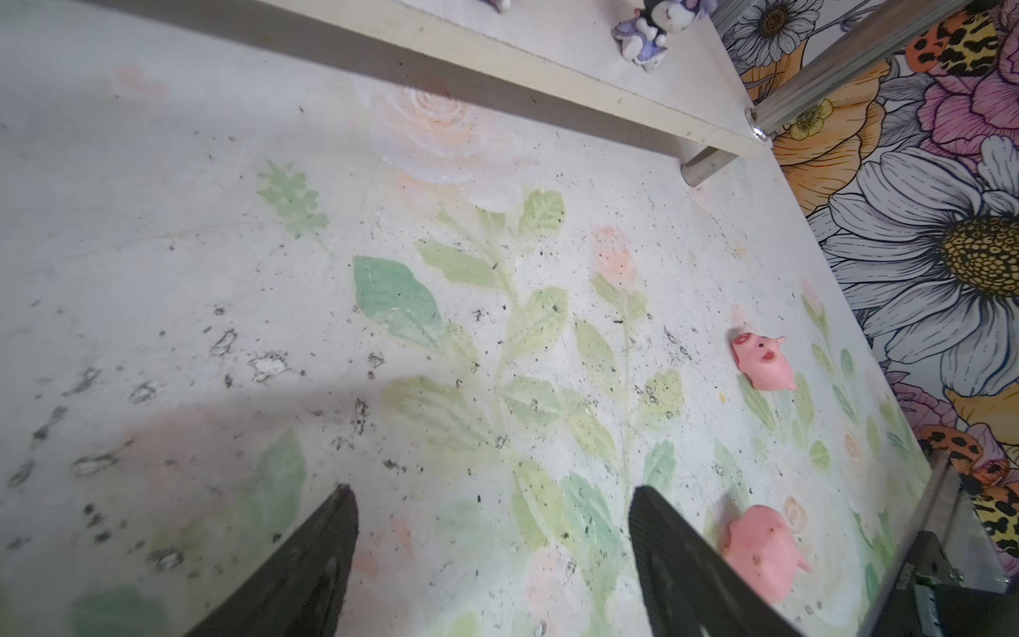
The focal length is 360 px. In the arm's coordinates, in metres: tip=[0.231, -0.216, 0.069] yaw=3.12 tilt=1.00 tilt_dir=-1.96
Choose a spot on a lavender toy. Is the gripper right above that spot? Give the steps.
Lavender toy: pixel (649, 34)
Spot straight below the gripper: (420, 506)
Gap right in the picture ≈ 0.087 m
Gap up in the picture ≈ 0.226 m
Picture right, in the arm's axes = (cos(yaw), sin(yaw)) = (cos(3.12), sin(3.12)) = (-1.000, 0.022)
Picture up, in the arm's axes = (-sin(yaw), cos(yaw)) = (-0.022, -1.000)
Move = gap right · picture right + gap up · picture up = 0.087 · (-1.000, 0.022) + 0.226 · (-0.022, -1.000) = (-0.092, -0.224) m
New position = tip + move = (0.231, -0.216) + (-0.092, -0.224) = (0.139, -0.440) m
Distance to move = √((-0.092)² + (-0.224)²) = 0.242 m
Lined up (within 0.02 m)? 0.242 ≥ 0.02, so no
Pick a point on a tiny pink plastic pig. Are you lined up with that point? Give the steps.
Tiny pink plastic pig: pixel (762, 556)
Spot straight below the gripper: (420, 506)
Gap right in the picture ≈ 0.187 m
Gap up in the picture ≈ -0.027 m
Picture right, in the arm's axes = (cos(yaw), sin(yaw)) = (cos(3.12), sin(3.12)) = (-1.000, 0.022)
Picture up, in the arm's axes = (-sin(yaw), cos(yaw)) = (-0.022, -1.000)
Move = gap right · picture right + gap up · picture up = 0.187 · (-1.000, 0.022) + (-0.027) · (-0.022, -1.000) = (-0.186, 0.031) m
New position = tip + move = (0.231, -0.216) + (-0.186, 0.031) = (0.045, -0.185) m
Distance to move = √((-0.186)² + 0.031²) = 0.189 m
Lined up (within 0.02 m)? 0.189 ≥ 0.02, so no
